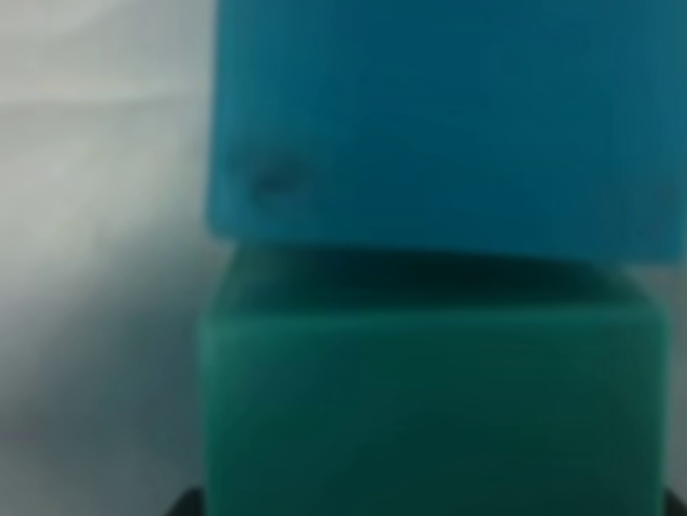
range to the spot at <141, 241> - 119 millimetres
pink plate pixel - pink plate not found
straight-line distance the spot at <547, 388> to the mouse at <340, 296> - not in the image
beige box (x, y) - not visible
